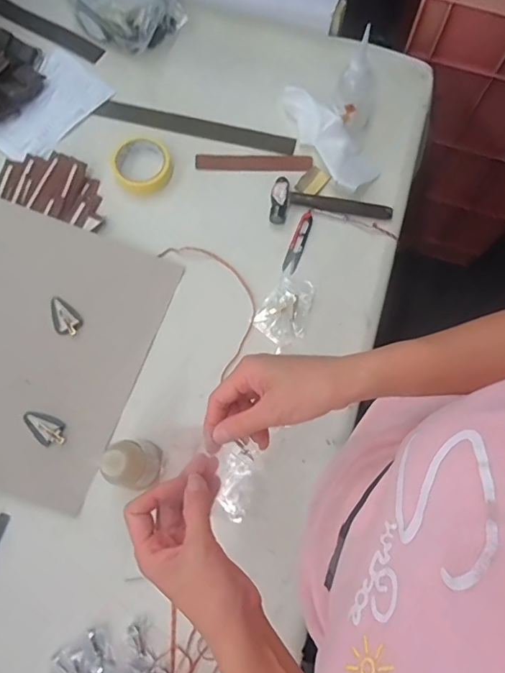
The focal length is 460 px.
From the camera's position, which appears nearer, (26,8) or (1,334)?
(1,334)

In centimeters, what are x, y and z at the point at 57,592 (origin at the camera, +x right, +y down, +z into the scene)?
(-25.2, 33.7, 61.1)

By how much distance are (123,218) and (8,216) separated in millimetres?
171

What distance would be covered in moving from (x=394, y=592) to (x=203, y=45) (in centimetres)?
92.4

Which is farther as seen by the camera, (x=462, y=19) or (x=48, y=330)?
(x=462, y=19)

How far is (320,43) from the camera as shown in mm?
834

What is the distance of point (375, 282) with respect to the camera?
2.348ft

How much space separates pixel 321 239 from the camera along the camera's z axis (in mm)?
741

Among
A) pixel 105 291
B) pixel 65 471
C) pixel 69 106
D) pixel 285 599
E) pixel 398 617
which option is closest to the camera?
pixel 398 617

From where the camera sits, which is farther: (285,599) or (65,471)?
(65,471)

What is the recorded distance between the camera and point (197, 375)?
2.310 feet

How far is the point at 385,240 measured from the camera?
0.735 metres

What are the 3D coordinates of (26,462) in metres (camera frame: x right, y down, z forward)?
(-0.310, 0.177, 0.656)

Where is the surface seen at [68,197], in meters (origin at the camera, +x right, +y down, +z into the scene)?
(-0.291, -0.221, 0.767)

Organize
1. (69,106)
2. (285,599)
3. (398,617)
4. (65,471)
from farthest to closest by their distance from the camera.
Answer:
(69,106) → (65,471) → (285,599) → (398,617)

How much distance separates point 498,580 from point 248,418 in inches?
8.73

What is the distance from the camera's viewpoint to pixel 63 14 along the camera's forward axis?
885 millimetres

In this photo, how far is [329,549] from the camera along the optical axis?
41.3cm

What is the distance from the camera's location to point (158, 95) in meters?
0.842

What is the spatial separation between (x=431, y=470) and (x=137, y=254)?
0.606 m

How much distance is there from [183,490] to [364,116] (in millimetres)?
670

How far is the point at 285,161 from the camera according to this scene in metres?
0.790

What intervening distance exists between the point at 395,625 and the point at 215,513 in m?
0.414
